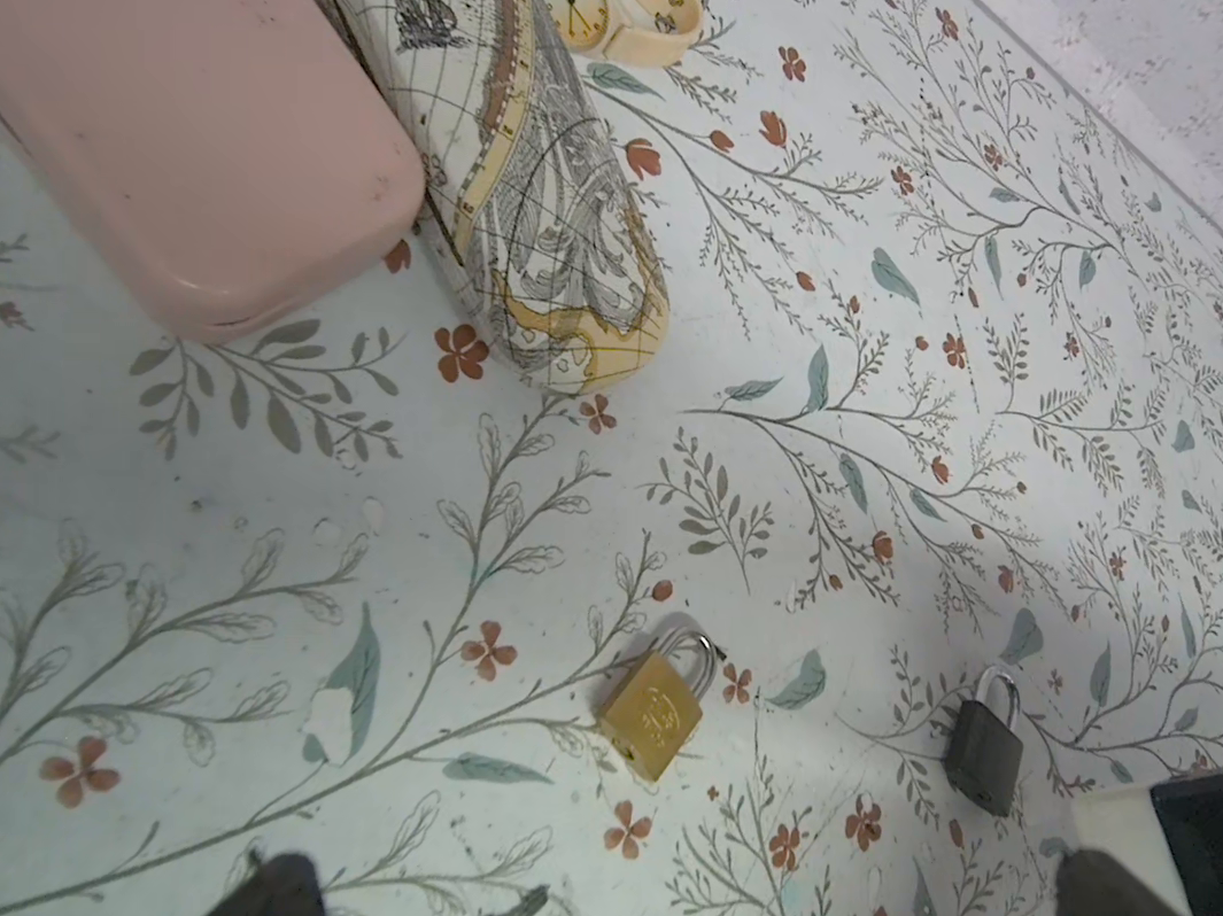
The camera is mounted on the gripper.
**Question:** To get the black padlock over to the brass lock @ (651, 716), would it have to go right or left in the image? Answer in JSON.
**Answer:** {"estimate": "left"}

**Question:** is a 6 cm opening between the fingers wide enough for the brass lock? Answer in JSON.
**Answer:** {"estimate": true}

